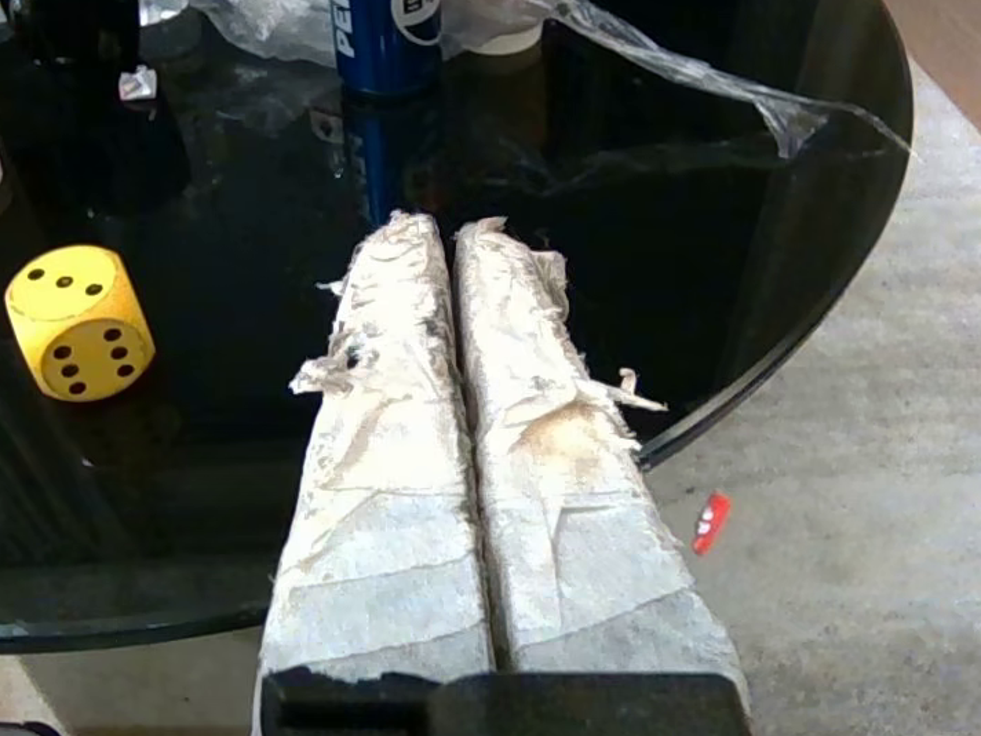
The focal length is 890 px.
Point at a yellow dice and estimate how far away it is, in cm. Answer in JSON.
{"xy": [75, 316], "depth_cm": 36.0}
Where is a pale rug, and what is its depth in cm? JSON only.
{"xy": [976, 574], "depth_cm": 72.6}
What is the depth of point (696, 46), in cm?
55.3
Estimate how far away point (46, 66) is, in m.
0.571
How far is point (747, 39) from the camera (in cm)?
55.2
